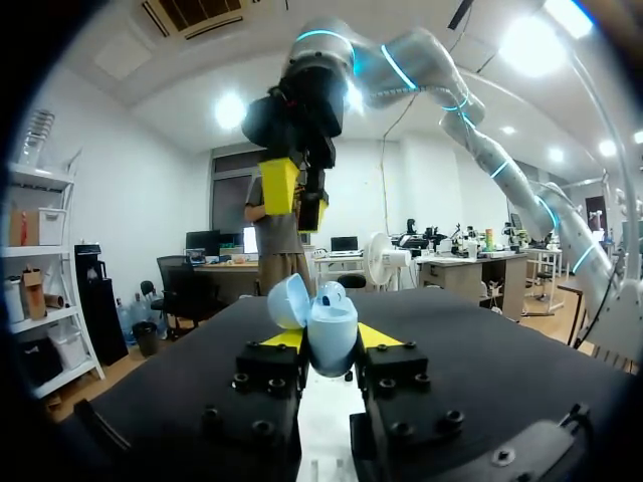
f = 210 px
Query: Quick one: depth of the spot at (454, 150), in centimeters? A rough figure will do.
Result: 273 centimeters
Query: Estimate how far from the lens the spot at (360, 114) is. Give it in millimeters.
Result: 2233 millimeters
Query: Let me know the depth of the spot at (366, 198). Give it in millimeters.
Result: 2806 millimeters
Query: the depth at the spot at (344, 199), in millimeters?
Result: 2796 millimeters
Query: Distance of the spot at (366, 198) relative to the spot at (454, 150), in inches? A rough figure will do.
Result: 69 inches
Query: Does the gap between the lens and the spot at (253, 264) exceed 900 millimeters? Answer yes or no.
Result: yes
